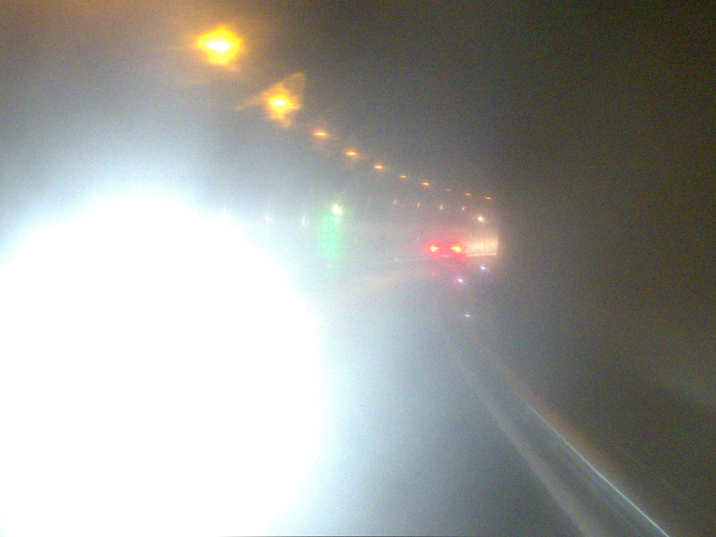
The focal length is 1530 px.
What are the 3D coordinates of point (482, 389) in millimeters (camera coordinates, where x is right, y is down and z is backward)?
(1346, 1309, -16646)

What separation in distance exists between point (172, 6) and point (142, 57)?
627cm

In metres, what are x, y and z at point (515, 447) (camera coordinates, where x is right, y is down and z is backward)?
(1.21, 1.36, -11.79)

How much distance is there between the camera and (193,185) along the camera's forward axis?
164 feet

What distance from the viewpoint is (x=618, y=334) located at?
58.3ft

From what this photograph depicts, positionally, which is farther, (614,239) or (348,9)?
(348,9)

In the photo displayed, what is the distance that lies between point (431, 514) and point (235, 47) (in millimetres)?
18461

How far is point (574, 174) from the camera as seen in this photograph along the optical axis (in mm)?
23714

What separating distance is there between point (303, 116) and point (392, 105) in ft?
12.9

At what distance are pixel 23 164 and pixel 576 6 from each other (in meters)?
15.6

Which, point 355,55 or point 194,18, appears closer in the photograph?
point 194,18

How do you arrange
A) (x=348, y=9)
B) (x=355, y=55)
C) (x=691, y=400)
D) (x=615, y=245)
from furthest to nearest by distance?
(x=355, y=55) → (x=348, y=9) → (x=615, y=245) → (x=691, y=400)

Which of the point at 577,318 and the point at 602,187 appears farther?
the point at 577,318

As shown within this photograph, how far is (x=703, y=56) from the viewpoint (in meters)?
13.4

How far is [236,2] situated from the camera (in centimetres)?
2268

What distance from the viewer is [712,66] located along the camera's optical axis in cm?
1273

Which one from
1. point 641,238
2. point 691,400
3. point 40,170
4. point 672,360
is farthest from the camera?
point 40,170

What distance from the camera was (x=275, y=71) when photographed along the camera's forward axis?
104 ft

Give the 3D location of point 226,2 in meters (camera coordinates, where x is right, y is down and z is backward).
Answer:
(-1.95, -3.92, -22.70)

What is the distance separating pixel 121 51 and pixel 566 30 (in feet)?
35.1

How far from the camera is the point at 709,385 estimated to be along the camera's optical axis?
12581mm

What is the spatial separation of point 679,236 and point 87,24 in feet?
42.7

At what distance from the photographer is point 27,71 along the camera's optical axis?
2896cm
